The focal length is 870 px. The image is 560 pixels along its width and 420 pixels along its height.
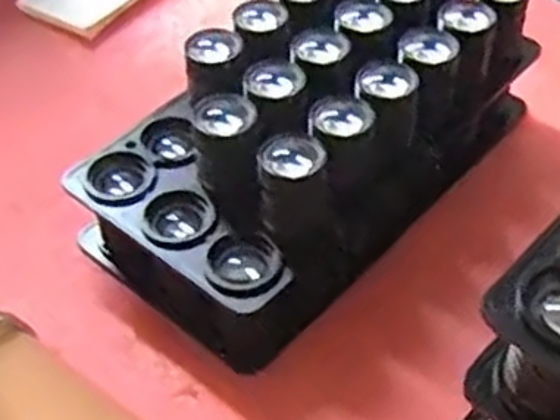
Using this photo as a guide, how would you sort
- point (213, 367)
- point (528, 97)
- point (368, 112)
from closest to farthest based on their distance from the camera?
1. point (368, 112)
2. point (213, 367)
3. point (528, 97)

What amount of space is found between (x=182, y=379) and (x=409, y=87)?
0.13 m

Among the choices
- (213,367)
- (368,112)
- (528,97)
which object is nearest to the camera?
(368,112)

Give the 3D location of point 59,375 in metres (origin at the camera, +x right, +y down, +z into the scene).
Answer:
(-0.067, 0.051, 0.268)

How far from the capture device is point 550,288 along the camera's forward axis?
0.698ft

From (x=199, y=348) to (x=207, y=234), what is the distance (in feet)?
0.18

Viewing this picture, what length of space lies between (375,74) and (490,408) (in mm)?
138

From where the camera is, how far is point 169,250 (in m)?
0.31

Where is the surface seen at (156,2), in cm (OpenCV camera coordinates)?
(-6.7, -11.3, 47.0)

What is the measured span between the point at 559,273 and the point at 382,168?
11.6cm

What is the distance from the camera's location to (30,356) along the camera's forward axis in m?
0.27

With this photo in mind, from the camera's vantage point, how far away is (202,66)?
13.14 inches

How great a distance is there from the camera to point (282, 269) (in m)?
0.30

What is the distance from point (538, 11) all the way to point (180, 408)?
0.29 m

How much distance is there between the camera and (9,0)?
1.495 feet

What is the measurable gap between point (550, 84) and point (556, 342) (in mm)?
252

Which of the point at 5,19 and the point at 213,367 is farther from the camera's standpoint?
the point at 5,19

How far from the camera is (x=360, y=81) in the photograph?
0.32 metres

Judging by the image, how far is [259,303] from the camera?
0.29m

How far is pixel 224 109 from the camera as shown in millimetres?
309

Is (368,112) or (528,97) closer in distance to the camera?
(368,112)

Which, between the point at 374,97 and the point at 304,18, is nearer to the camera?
the point at 374,97

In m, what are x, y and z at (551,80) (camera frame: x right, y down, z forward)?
(0.135, -0.065, 0.431)
